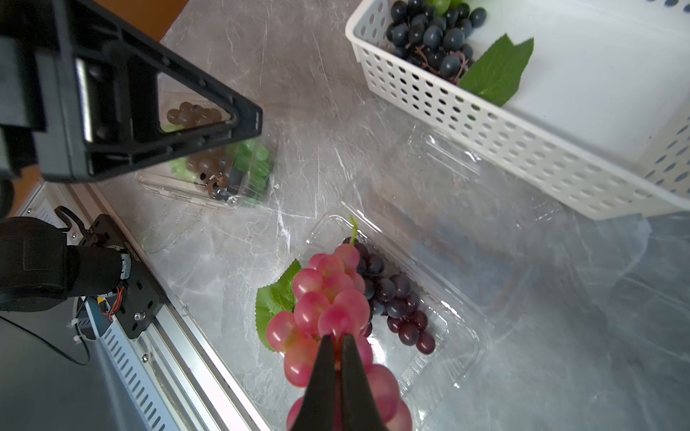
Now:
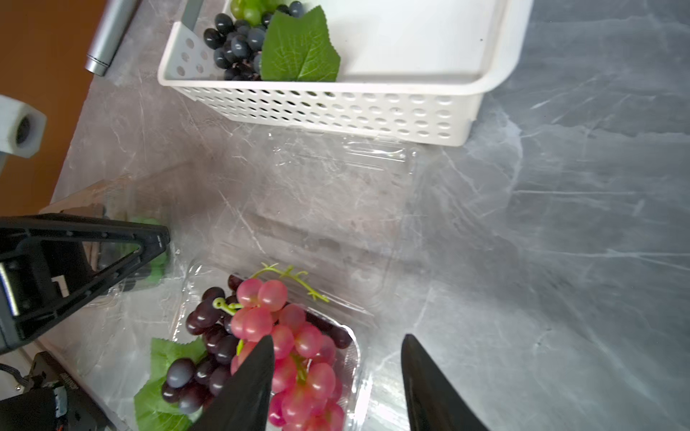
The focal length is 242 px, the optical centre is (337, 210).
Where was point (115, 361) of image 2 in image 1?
[186, 255]
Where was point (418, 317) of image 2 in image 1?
[501, 337]
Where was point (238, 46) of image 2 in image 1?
[432, 37]
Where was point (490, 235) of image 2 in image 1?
[589, 301]
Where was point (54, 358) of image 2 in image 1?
[117, 225]
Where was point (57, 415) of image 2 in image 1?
[121, 277]
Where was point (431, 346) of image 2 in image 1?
[504, 362]
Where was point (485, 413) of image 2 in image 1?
[532, 427]
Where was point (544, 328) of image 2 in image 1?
[607, 388]
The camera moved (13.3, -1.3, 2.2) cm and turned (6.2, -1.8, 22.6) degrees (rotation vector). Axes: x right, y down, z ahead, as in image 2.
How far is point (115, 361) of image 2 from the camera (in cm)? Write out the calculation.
Match in image 1: (186, 255)
Lens distortion: small, but non-square pixels can throw off triangulation
Depth ~ 31.6 cm
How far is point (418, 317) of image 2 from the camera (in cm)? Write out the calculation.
Match in image 1: (501, 337)
Lens distortion: small, but non-square pixels can throw off triangulation
Depth ~ 19.0 cm
